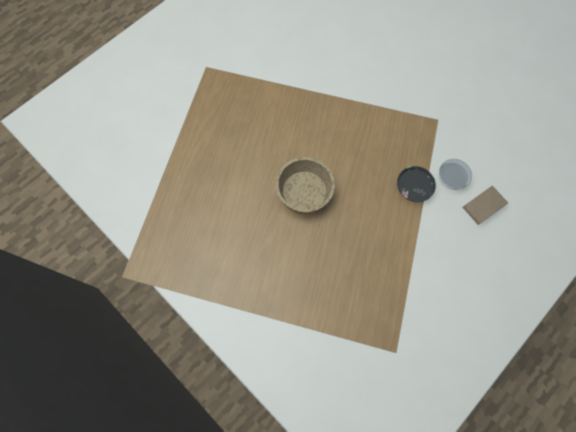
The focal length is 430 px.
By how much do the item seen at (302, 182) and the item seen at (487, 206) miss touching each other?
22 cm
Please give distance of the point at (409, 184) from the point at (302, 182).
18 cm
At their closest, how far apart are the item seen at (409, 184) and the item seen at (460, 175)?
1 cm
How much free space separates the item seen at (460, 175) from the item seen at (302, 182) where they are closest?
18 cm
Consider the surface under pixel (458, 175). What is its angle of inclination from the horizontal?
0 degrees
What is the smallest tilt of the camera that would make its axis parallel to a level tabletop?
71 degrees
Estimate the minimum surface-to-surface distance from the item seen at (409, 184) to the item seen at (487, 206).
5 cm
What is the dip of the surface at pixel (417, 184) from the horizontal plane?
0 degrees
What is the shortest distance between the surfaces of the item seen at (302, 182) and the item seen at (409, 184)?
11 cm
